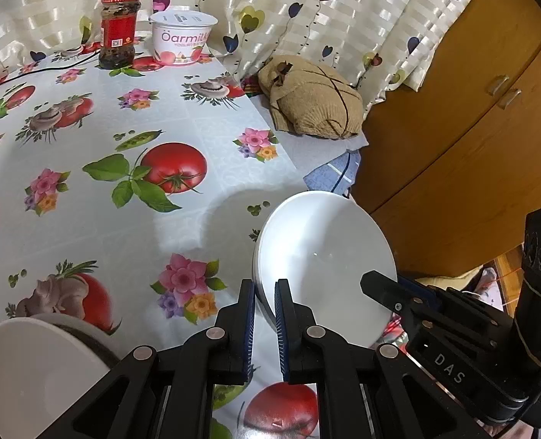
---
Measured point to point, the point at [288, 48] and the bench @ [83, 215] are 25.5 inches apart.
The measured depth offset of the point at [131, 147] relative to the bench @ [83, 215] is 2.0 inches.
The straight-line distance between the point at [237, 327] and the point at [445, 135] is 33.0 inches.
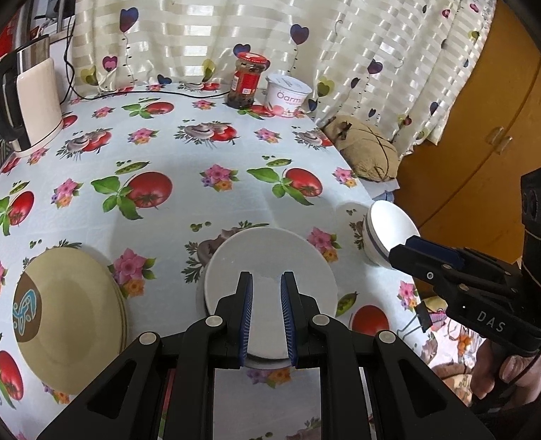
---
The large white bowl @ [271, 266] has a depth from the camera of 7.0 inches.
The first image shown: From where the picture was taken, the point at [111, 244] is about 6.3 inches away.
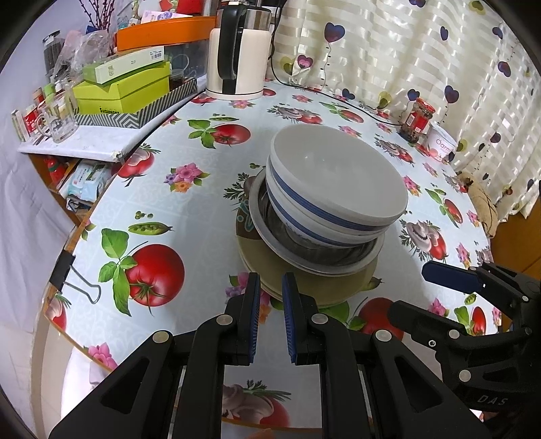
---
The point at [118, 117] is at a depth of 11.4 inches.
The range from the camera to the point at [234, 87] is 14.7 inches.
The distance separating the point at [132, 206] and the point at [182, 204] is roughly 2.6 inches.
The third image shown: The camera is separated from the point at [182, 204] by 9.0 inches.
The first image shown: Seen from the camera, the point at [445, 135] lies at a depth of 23.1 inches.
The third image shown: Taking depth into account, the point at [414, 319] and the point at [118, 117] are 20.1 inches apart.
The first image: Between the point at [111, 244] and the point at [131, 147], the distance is 4.3 inches.
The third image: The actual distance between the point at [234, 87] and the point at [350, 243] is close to 16.5 inches.
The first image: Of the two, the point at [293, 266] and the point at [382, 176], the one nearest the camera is the point at [293, 266].
